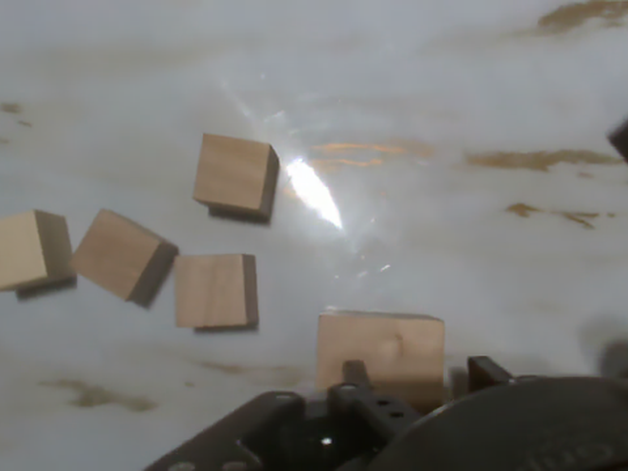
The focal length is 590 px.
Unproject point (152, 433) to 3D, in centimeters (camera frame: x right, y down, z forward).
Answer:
(-7.5, 9.2, 27.5)

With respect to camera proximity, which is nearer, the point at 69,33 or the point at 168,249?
the point at 168,249

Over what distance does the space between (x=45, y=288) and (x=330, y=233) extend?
13.9 centimetres

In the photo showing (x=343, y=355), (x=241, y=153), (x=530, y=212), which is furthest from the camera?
(x=530, y=212)

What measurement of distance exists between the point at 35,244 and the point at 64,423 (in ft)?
0.284

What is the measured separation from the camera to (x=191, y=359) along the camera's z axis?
27.8cm

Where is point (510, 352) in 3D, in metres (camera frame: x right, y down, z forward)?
(0.090, 0.053, 0.270)

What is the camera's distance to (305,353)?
0.275 m

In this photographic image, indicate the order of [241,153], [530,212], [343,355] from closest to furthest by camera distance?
[343,355] → [241,153] → [530,212]

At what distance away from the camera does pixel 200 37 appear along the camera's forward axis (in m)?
0.290

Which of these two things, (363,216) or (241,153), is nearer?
(241,153)

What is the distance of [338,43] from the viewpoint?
11.29 inches

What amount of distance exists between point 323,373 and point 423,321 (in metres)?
0.043

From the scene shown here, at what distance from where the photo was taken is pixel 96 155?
0.946 ft

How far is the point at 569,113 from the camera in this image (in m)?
0.278

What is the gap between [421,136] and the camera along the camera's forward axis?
0.281 metres

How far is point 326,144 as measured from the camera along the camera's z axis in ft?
0.928

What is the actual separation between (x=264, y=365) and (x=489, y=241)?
12.0cm

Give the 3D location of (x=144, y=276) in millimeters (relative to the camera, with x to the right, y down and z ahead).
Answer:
(-74, 18, 259)

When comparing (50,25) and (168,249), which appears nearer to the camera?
(168,249)

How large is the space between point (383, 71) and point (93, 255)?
158 millimetres

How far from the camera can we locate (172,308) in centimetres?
28.0

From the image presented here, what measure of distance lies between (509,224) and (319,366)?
4.54 inches
